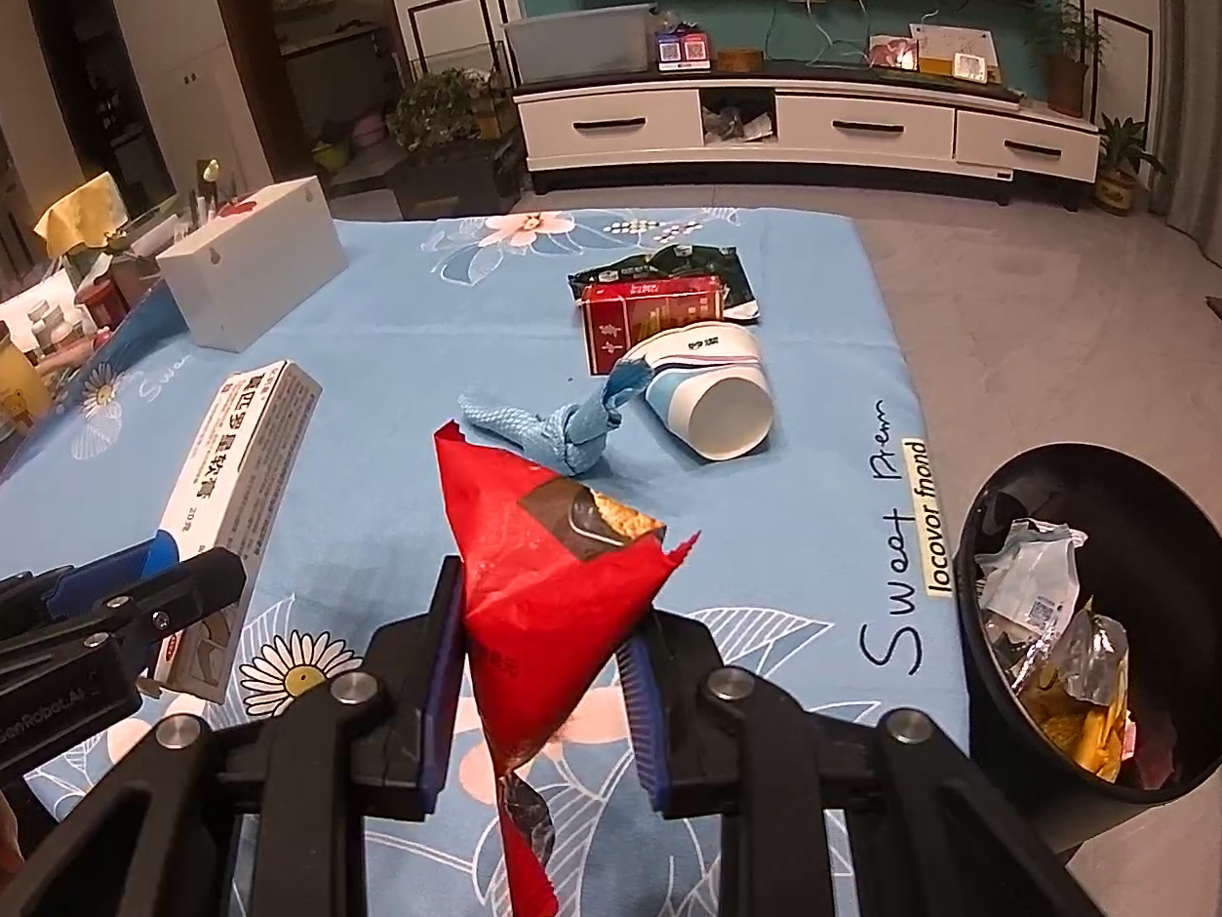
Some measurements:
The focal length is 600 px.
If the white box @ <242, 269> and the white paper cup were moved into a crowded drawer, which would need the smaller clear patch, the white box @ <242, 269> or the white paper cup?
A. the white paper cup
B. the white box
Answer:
A. the white paper cup
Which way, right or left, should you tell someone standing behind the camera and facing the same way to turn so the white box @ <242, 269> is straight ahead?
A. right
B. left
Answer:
B. left
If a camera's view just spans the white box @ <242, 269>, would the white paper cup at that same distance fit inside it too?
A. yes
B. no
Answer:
A. yes
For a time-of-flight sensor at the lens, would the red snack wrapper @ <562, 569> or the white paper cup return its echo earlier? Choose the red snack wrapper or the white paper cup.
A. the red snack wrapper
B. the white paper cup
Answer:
A. the red snack wrapper
